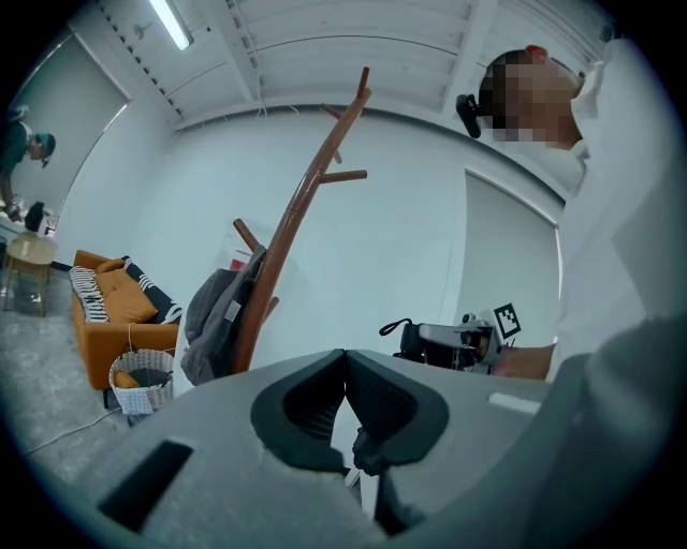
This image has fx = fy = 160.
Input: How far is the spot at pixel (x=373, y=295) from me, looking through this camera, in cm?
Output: 84.9 cm
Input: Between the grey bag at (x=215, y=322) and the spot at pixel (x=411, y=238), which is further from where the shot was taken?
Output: The spot at pixel (x=411, y=238)
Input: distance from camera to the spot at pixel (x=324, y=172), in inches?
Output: 11.1 in
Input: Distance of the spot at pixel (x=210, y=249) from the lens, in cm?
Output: 99.0 cm
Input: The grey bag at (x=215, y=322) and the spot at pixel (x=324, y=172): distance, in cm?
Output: 31.0 cm
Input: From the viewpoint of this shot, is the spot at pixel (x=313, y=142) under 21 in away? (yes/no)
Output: No
